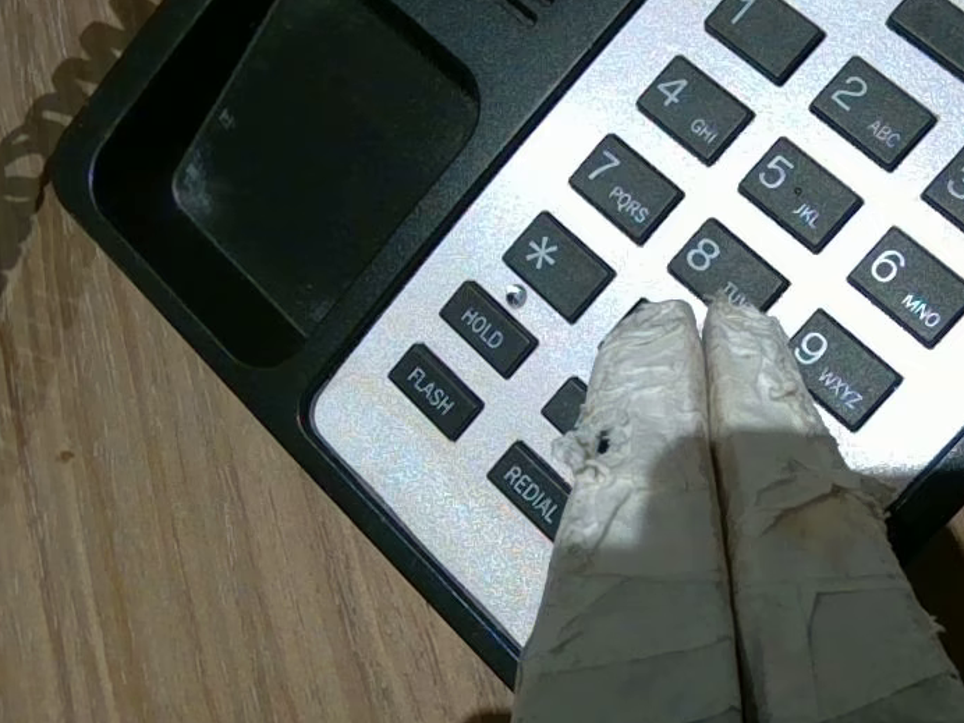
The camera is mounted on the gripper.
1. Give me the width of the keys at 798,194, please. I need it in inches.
Close to 0.4 inches.
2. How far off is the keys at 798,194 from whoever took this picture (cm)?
Maybe 12.8 centimetres.
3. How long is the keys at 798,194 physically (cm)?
Around 1.5 centimetres long.
